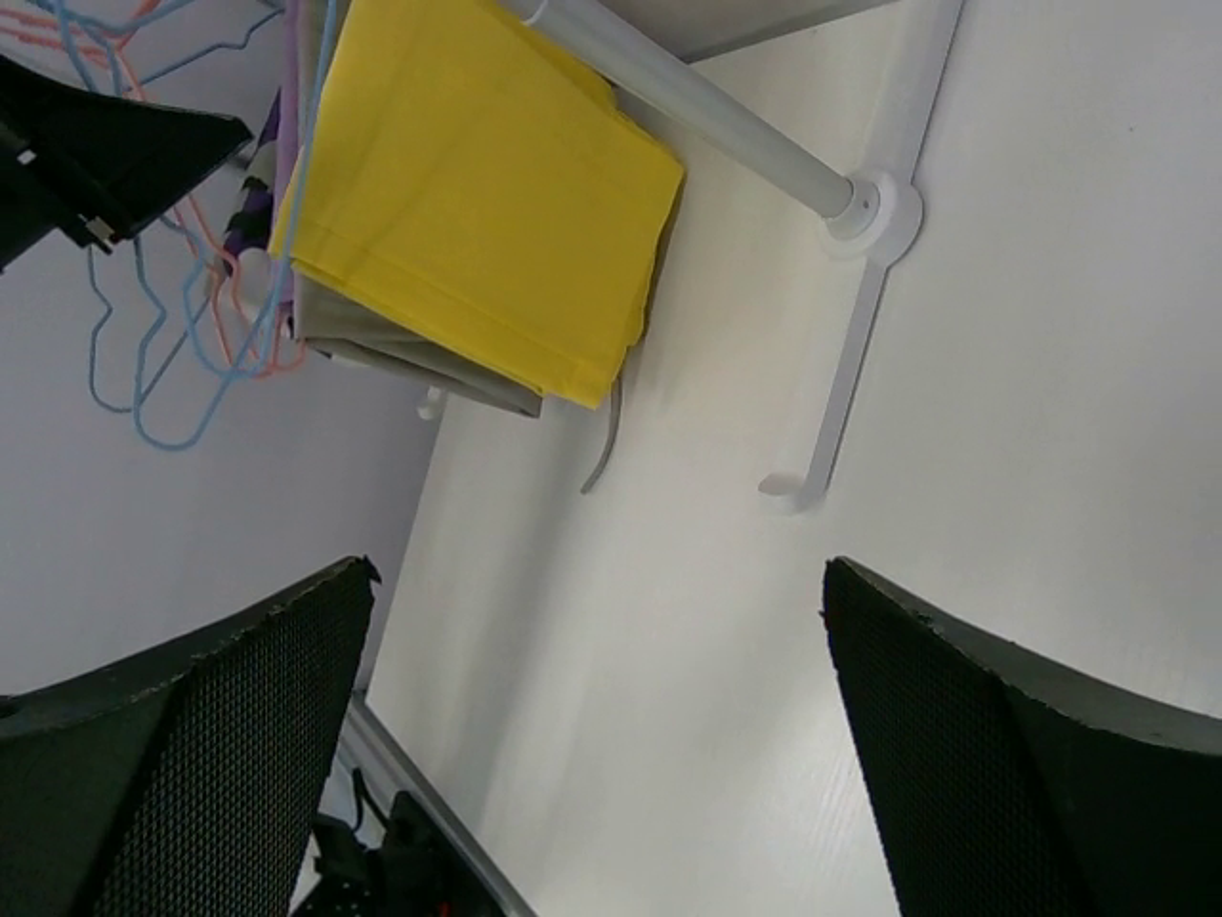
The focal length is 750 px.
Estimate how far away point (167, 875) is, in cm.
8.0
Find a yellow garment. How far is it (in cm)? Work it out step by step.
Position in the image: (485, 201)
Endpoints: (321, 104), (651, 259)
Size in pixels = √((651 − 321)² + (259 − 104)²) = 365 px
Actual size ≈ 25.5 cm
Distance from the camera = focal length × actual size / size in pixels = 750 × 25.5 / 365 = 52.4 cm
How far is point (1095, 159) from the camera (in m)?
0.37
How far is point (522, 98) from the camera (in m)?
0.53
